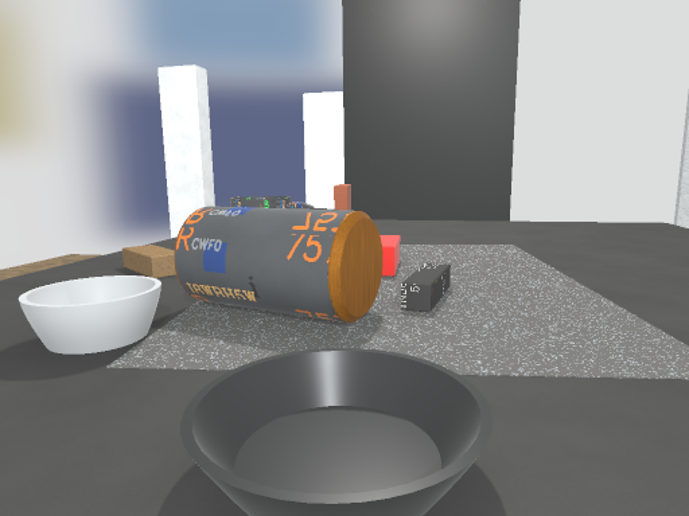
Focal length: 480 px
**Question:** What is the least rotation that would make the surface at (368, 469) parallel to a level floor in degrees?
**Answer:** 0

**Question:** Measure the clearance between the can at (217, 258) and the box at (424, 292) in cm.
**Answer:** 1.3

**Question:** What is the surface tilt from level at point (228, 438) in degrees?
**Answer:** 57

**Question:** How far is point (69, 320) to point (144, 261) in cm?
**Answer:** 19.7

